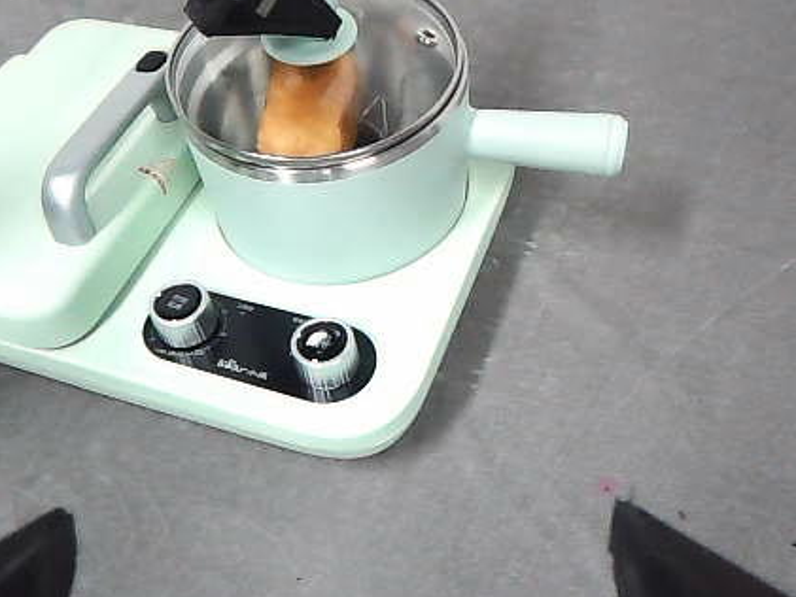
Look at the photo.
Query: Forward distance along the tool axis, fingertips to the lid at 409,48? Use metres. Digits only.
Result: 0.391
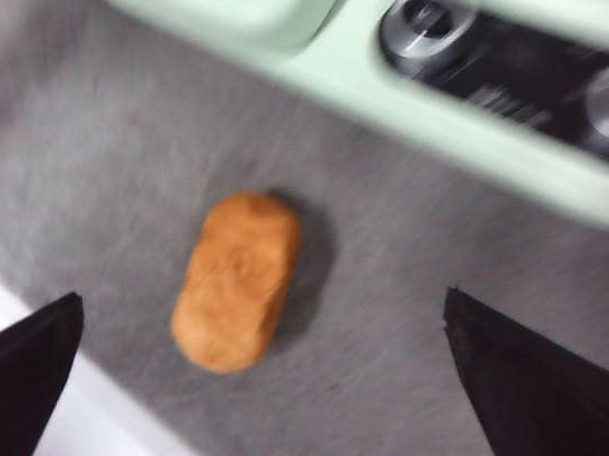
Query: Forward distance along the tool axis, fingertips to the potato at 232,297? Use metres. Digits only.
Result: 0.101
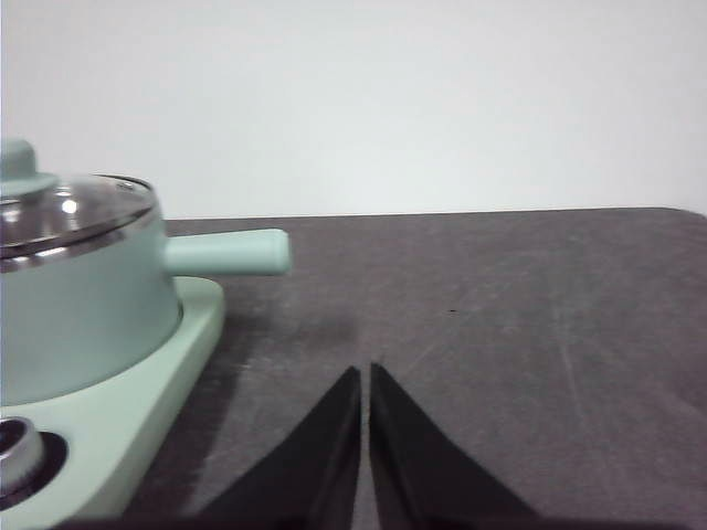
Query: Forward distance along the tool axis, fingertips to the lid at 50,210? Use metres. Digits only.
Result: 0.185
